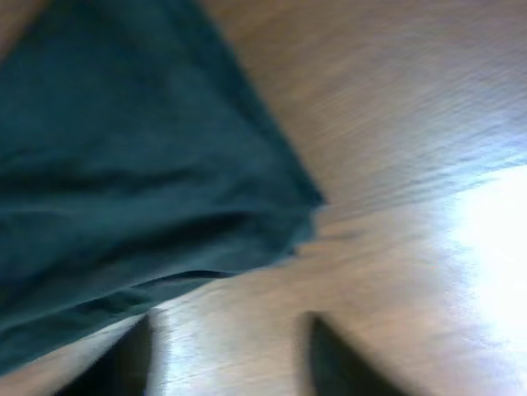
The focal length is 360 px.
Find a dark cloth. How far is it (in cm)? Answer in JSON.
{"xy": [108, 187], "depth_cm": 23.4}
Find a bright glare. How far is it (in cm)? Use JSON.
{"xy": [520, 230], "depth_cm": 20.2}
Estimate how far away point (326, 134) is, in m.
0.197
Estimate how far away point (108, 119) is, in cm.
21.4
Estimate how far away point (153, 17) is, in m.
0.184
